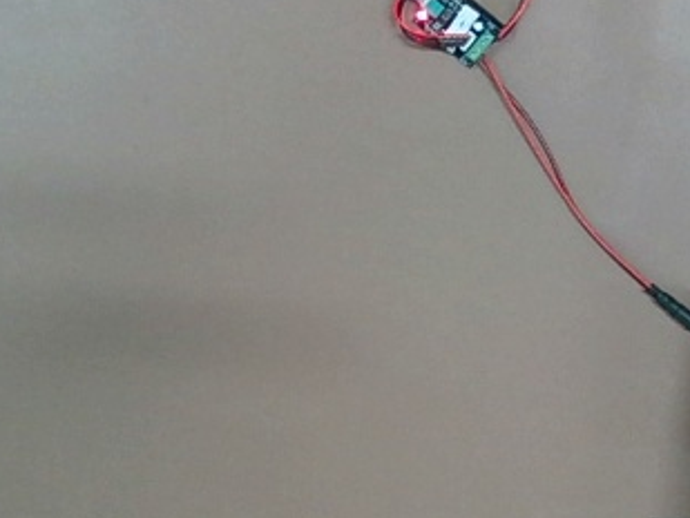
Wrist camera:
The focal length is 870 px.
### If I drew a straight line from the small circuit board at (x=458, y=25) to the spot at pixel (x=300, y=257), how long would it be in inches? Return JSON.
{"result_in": 7.3}

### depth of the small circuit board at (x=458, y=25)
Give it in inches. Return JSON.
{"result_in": 21.2}

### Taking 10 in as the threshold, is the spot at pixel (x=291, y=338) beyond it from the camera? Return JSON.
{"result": true}

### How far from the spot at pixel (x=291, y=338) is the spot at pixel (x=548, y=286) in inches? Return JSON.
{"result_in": 7.0}

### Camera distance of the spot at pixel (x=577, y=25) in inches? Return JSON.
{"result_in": 21.4}

